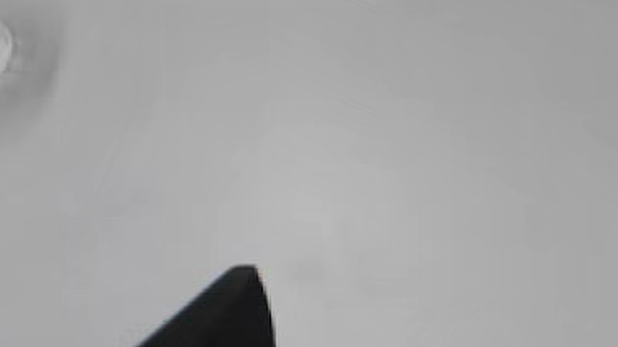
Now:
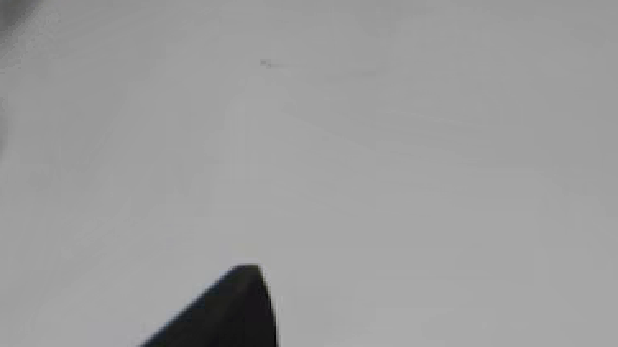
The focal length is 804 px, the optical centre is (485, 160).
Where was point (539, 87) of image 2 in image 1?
[599, 21]
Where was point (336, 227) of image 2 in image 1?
[379, 172]
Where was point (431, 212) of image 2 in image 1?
[474, 165]
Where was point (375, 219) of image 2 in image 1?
[418, 166]
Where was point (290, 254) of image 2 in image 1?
[334, 197]
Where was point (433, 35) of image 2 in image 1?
out of view
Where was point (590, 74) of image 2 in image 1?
out of view
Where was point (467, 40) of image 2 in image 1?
out of view
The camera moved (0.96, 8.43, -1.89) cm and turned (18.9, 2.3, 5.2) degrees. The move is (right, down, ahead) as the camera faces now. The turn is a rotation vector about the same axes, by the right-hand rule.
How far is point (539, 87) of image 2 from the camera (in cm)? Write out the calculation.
In image 1: (599, 21)
Lens distortion: small
Corrected for the turn = (599, 21) rotated by (-18.9, -2.3, -5.2) degrees = (565, 280)
Shift in y = 280 - 87 = 193 px
Pixels from centre = 280 - 160 = 120 px
Depth = (focal length * move down - pixels from centre * move ahead) / shift = (804 * 8.43 - 120 * (-1.89)) / 193 = (6777.72 - (-226.8)) / 193 = 7004.52 / 193 = 36.3 cm
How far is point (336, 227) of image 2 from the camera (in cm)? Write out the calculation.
In image 1: (379, 172)
Lens distortion: small
Corrected for the turn = (379, 172) rotated by (-18.9, -2.3, -5.2) degrees = (352, 462)
Shift in y = 462 - 227 = 235 px
Pixels from centre = 462 - 160 = 302 px
Depth = (focal length * move down - pixels from centre * move ahead) / shift = (804 * 8.43 - 302 * (-1.89)) / 235 = (6777.72 - (-570.78)) / 235 = 7348.5 / 235 = 31.3 cm
